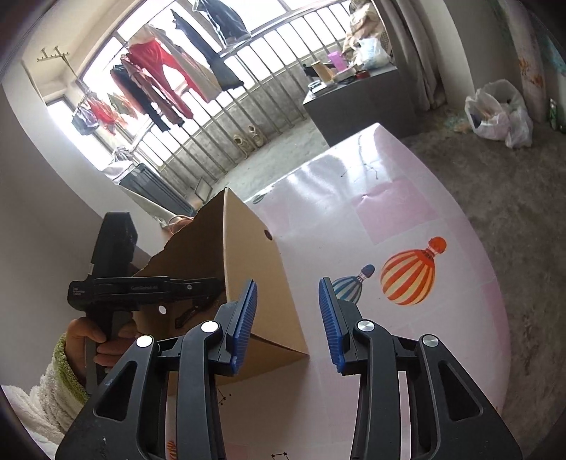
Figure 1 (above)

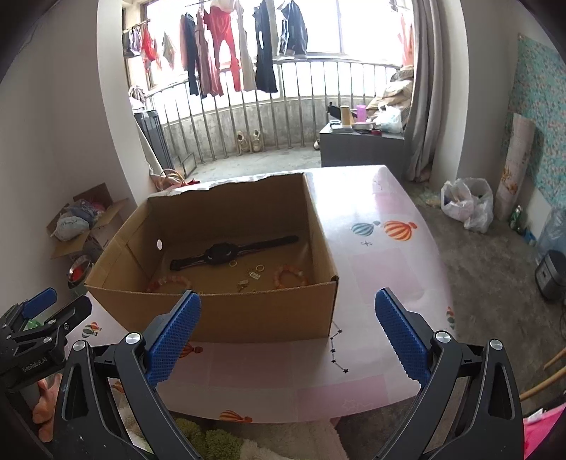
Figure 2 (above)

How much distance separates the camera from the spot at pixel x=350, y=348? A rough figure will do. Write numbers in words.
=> Twenty-one centimetres
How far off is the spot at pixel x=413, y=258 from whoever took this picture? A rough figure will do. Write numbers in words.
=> Thirty centimetres
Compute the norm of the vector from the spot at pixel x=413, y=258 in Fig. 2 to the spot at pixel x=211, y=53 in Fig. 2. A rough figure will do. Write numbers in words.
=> One hundred seventy-seven centimetres
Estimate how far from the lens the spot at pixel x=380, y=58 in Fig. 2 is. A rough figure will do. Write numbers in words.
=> One hundred forty-six centimetres
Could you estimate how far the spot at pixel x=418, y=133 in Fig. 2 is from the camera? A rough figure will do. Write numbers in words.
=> One hundred fifteen centimetres
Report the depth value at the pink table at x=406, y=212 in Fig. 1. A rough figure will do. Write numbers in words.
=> Twenty-three centimetres
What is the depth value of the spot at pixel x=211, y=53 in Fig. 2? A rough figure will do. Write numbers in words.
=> One hundred twelve centimetres
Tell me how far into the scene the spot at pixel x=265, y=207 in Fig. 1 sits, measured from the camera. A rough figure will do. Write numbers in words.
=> Forty centimetres
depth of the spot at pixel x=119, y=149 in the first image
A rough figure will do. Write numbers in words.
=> One hundred fifty-five centimetres
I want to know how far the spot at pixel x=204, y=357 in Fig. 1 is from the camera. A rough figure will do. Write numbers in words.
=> Six centimetres
